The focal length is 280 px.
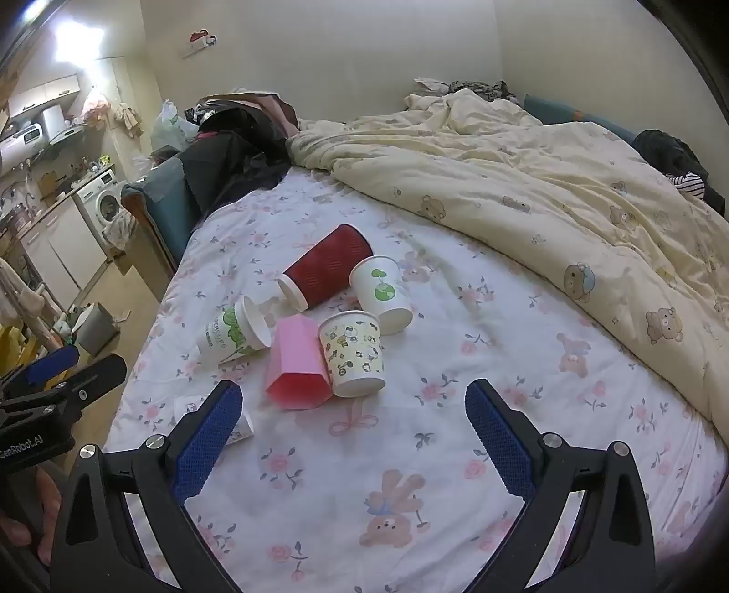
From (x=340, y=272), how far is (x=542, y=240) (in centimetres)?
29.8

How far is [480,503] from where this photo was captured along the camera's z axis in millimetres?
184

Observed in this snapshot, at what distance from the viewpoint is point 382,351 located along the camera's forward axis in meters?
0.331

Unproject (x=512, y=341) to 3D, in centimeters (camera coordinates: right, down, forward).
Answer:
(19.2, 4.6, 29.7)

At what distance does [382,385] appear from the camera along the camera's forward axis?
276 mm

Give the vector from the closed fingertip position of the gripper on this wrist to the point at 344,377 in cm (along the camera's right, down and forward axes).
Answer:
(-0.9, 3.3, 12.7)

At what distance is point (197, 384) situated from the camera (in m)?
0.318

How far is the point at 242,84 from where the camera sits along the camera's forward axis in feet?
3.709

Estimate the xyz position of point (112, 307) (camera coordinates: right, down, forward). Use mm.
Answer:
(-1619, 28, 1374)

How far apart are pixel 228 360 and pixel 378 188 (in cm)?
45.7

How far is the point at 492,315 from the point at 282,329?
0.852ft

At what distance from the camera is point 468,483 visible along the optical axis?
0.203 meters

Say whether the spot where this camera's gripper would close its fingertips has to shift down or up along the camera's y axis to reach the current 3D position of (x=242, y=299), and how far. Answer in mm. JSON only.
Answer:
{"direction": "up", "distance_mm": 42}

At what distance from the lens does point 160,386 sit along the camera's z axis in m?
0.315

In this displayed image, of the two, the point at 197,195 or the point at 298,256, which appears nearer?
the point at 298,256

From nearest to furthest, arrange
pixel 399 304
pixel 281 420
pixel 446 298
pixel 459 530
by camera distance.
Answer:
1. pixel 459 530
2. pixel 281 420
3. pixel 399 304
4. pixel 446 298

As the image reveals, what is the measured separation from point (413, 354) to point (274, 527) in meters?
0.246

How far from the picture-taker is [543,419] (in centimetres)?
22.3

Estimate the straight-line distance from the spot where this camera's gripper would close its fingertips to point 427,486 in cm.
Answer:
16.7

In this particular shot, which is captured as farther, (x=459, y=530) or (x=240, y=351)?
(x=240, y=351)

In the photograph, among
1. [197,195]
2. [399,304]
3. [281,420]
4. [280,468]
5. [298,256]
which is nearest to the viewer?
[280,468]

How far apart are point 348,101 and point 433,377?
152.2cm

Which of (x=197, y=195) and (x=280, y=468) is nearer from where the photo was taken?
(x=280, y=468)

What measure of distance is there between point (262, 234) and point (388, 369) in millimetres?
404

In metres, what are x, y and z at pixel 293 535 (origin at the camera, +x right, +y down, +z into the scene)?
(-0.055, 0.212, 0.187)

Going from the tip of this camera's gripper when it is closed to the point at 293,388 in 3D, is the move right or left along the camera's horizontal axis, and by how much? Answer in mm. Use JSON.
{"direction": "left", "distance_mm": 60}

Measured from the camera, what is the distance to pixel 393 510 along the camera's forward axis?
0.197m
